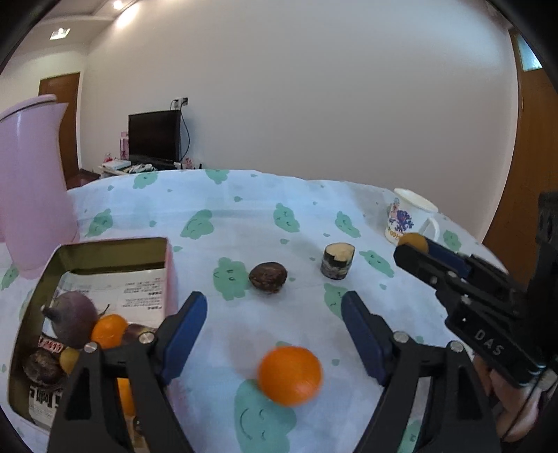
Find the true width of the dark brown fruit at pixel (268, 277). Use centimeters. No need to be exact.

4

Find the true width of the small dark jar at pixel (338, 261). Use centimeters. No need to be exact.

4

Determine the distance from the pink tin at pixel (169, 275) to the orange at pixel (289, 375). Use centimeters. No need to be exact.

12

Give me the depth of the dark brown fruit at pixel (268, 277). Use centimeters. No need to be exact.

21

